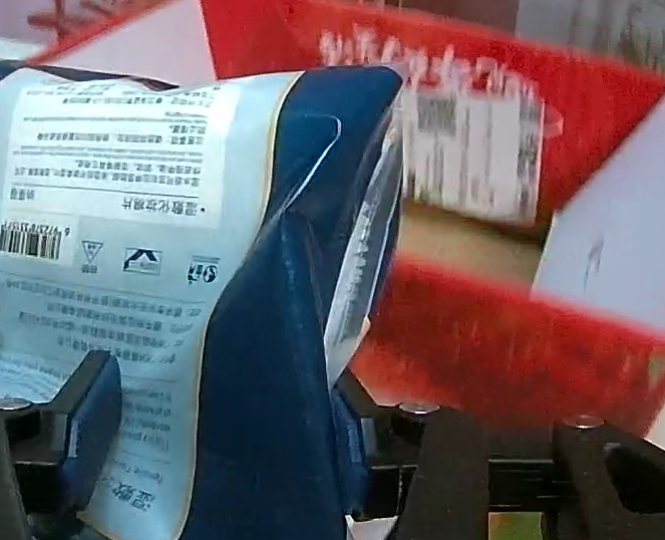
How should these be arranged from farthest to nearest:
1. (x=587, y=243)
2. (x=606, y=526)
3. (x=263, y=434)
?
(x=587, y=243) > (x=263, y=434) > (x=606, y=526)

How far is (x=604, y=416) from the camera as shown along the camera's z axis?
0.232 m

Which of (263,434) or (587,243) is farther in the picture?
(587,243)

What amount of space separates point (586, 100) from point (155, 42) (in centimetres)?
26.0

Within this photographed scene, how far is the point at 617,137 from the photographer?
410mm

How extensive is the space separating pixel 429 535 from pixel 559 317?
0.528 ft

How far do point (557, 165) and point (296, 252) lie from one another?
352mm

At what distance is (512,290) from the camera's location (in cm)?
22.3

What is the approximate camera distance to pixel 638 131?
397 mm

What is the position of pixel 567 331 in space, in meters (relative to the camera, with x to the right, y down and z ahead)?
(0.072, 0.020, 0.221)

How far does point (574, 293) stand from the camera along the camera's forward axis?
1.090 feet

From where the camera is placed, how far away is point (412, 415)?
10.0 cm

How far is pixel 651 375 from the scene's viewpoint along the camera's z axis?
217mm

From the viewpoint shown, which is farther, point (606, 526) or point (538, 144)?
point (538, 144)

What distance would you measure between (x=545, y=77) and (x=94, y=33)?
0.257 metres

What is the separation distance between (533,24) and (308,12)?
271 mm

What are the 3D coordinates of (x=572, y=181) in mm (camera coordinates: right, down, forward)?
(146, -51, 435)

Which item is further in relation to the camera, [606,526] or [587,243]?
[587,243]

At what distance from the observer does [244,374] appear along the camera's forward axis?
0.119 meters

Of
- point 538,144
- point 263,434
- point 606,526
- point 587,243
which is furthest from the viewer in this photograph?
point 538,144

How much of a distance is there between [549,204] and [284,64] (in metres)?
0.191

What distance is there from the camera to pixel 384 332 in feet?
0.820

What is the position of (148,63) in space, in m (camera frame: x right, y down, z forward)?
(-0.110, -0.124, 0.431)
